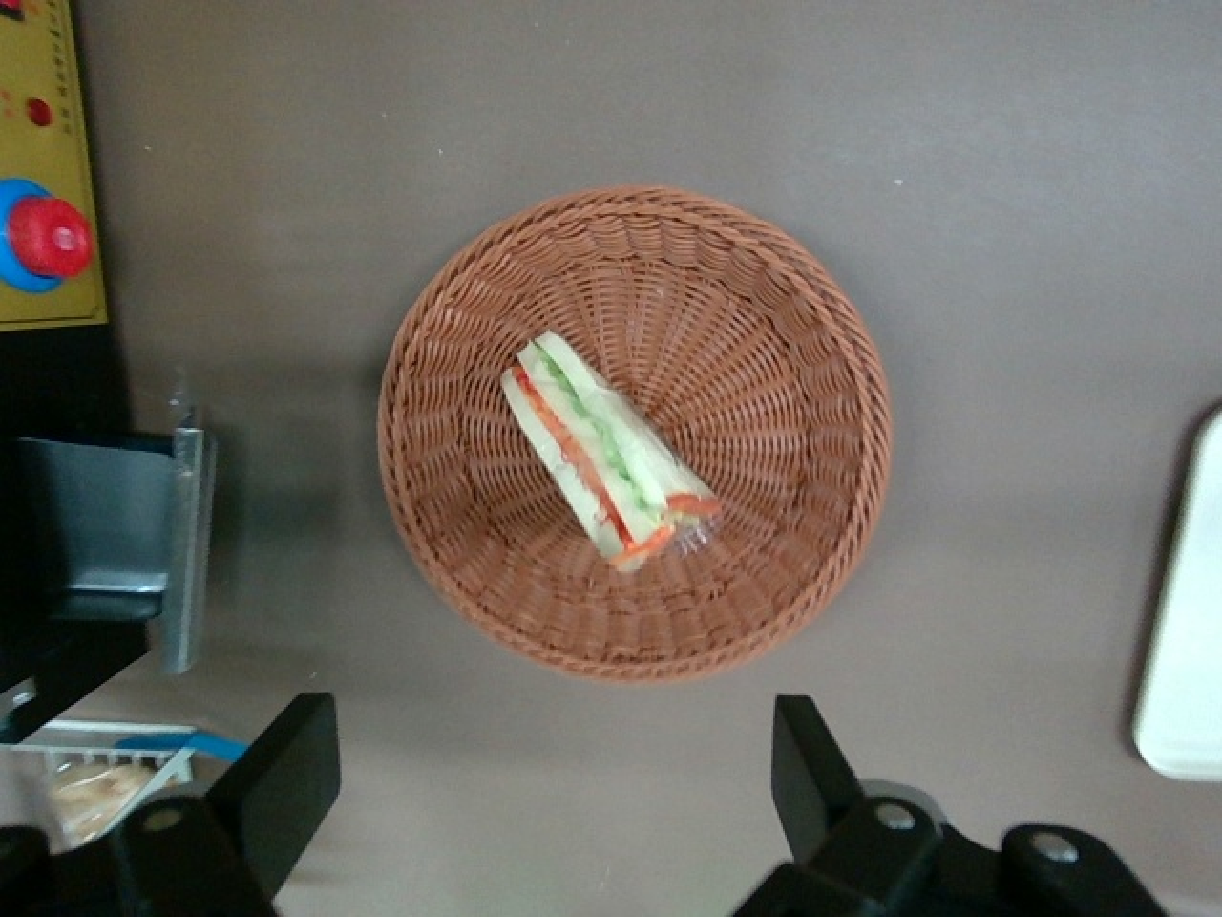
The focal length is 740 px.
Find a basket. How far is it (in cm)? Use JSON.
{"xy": [802, 365], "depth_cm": 43.8}
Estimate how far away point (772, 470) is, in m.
0.46
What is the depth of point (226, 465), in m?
0.51
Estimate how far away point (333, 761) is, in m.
0.15
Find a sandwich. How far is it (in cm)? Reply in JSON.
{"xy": [608, 457], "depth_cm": 37.8}
